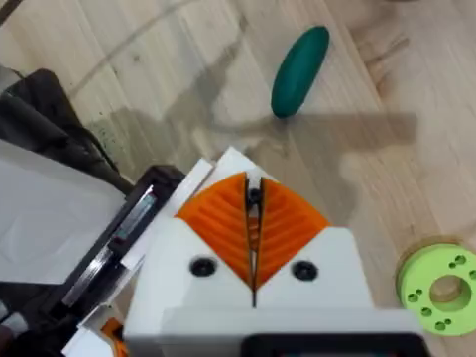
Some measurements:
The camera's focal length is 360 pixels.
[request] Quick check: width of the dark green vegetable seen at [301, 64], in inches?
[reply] I'd say 1.2 inches.
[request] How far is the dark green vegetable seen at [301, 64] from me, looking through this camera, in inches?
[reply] Its depth is about 12.6 inches.
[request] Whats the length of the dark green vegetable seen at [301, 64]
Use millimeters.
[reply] close to 87 millimeters
